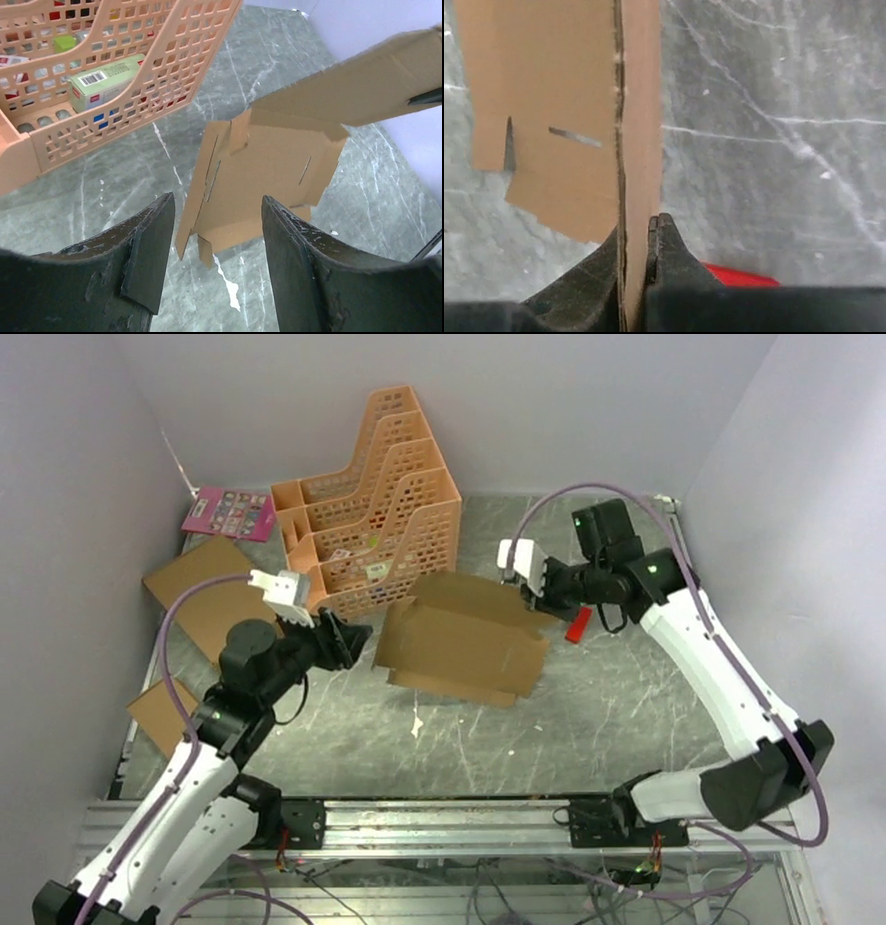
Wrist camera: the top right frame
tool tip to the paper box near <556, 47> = 174 mm
